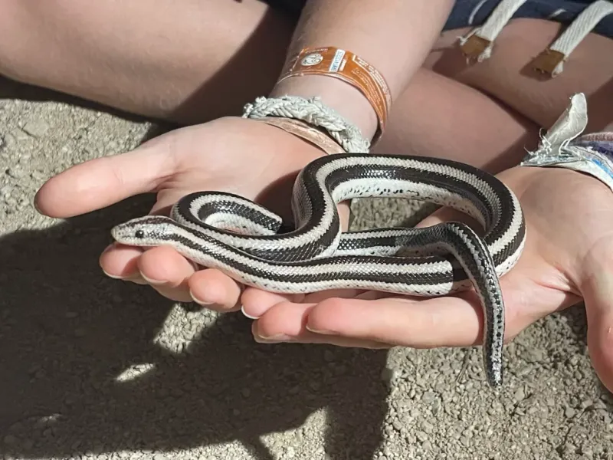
<question>Quick one: depth of the coiled snake body @ (357, 251)?</question>
<answer>Roughly 46.6 centimetres from the viewpoint.</answer>
<question>The orange paper wristband @ (345, 73) — depth?</question>
<answer>It's 50.5 centimetres away.</answer>
<question>Tell me the distance from the viewpoint to point (203, 86).</question>
<answer>Point (203, 86) sits about 59.4 centimetres away.</answer>
<question>Let me know the depth of point (568, 333).</question>
<answer>The depth is 52.5 centimetres.</answer>
<question>Is the white woven bracelet @ (310, 117) less than 77 centimetres away from where the picture was taken?</question>
<answer>yes</answer>
<question>how far away is the orange paper wristband @ (345, 73) from the coiled snake body @ (357, 251)</question>
<answer>Close to 9.8 centimetres.</answer>
